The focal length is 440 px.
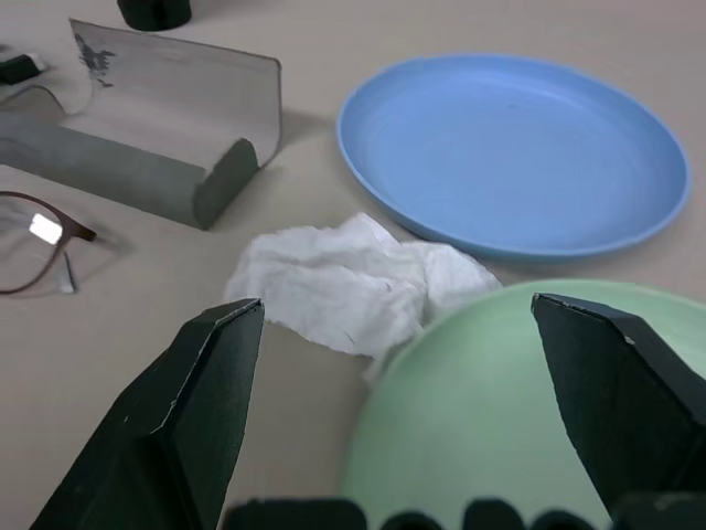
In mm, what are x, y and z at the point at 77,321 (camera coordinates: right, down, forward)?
(-110, 23, 175)

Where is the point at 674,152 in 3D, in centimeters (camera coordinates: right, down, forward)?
(16.8, -5.8, 22.2)

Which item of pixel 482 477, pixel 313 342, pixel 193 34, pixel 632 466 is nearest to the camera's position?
pixel 632 466

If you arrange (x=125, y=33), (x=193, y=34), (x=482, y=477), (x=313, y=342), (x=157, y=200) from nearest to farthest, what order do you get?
(x=482, y=477)
(x=313, y=342)
(x=157, y=200)
(x=125, y=33)
(x=193, y=34)

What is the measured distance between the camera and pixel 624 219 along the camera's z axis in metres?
0.210

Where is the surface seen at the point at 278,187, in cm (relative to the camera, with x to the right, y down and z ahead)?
(-3.6, -4.1, 22.4)

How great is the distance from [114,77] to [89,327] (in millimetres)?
180

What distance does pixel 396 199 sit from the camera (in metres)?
0.220

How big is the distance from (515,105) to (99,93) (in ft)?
0.874

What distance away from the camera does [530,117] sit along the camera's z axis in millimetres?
261

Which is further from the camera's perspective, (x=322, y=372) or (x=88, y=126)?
(x=88, y=126)

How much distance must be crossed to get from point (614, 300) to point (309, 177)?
0.151 meters

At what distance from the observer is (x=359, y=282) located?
0.174m

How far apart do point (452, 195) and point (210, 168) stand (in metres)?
0.120

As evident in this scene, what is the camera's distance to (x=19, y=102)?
277mm

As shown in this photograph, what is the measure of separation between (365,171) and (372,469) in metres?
0.147

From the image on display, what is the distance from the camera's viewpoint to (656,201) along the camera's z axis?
0.209 metres

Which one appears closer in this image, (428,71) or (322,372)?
(322,372)

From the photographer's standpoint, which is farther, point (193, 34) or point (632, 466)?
point (193, 34)

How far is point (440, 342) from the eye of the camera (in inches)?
6.25

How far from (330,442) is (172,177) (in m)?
0.139

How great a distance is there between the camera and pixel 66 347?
168 millimetres

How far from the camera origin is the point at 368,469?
0.134 metres
